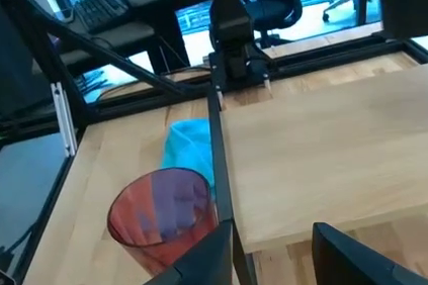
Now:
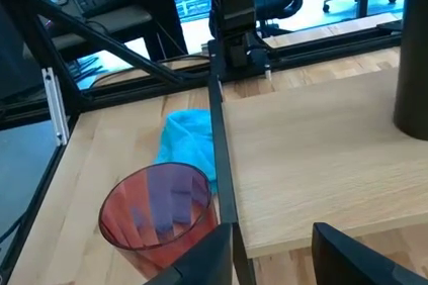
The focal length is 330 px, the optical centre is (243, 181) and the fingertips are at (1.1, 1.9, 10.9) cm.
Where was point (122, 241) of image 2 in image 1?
[128, 240]
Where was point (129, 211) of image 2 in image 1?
[134, 213]
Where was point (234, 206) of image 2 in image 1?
[231, 204]
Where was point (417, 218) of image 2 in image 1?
[407, 211]
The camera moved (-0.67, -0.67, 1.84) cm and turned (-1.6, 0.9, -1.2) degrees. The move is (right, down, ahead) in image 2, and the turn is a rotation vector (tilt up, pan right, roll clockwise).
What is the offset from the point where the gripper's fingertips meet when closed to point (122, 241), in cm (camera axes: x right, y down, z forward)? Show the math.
Same point in image 1: (128, 240)
Lens distortion: small, but there's too little parallax to triangulate reliably
Depth by eye ~ 26.6 cm
Right of the camera ~ -9.9 cm
Down from the camera ~ 4.9 cm
From the fingertips = (right, down, depth) - fingertips = (-9.9, 4.9, 26.6) - (1.1, 1.9, 10.9) = (-11.0, 3.0, 15.7) cm
Between the fingers? no
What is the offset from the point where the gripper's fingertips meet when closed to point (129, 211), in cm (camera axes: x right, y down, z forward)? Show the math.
Same point in image 1: (134, 213)
Lens distortion: small
Without the rotation = (134, 213) rotated by (1.6, -0.9, 1.2) degrees = (128, 202)
Disparity in y = 202 - 211 = -9 px, too small to triangulate
Depth by eye ~ 28.6 cm
Right of the camera ~ -10.0 cm
Down from the camera ~ 2.7 cm
From the fingertips = (right, down, depth) - fingertips = (-10.0, 2.7, 28.6) - (1.1, 1.9, 10.9) = (-11.1, 0.8, 17.7) cm
Between the fingers? no
